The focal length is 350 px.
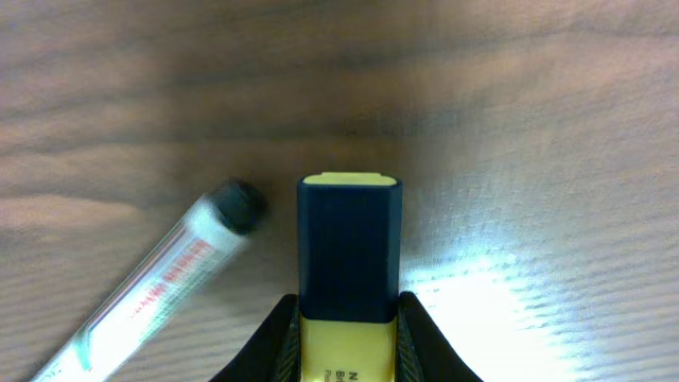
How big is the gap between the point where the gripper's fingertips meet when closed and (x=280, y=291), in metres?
0.022

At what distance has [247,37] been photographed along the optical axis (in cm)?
9.2

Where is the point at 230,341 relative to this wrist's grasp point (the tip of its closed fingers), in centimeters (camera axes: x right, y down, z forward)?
(-3.5, 1.5, 1.6)

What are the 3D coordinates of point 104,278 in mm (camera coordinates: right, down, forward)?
(-76, 28, 109)

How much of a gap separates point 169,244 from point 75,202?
0.132 ft

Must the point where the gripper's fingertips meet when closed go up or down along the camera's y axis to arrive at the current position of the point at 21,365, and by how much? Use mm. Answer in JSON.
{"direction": "down", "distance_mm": 26}

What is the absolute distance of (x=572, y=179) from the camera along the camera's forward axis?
3.72 inches

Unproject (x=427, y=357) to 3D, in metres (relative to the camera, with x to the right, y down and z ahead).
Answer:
(0.015, 0.029, 0.061)

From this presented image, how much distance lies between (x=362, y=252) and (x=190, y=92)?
2.56 inches

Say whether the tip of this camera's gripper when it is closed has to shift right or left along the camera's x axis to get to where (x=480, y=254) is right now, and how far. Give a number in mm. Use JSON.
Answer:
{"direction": "right", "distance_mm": 41}

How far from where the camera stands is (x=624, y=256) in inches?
3.86

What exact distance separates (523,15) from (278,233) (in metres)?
0.088

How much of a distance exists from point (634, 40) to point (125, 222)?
0.150 m

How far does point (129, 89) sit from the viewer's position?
96mm

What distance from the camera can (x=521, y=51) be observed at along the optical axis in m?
0.089

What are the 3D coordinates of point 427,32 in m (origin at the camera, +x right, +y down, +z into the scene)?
(0.022, -0.041, 0.089)

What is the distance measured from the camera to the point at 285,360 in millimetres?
70

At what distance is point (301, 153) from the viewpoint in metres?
0.097

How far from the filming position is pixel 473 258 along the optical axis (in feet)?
0.331

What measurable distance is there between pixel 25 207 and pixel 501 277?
0.481ft

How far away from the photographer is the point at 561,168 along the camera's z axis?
0.309ft

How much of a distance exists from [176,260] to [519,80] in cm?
10.1
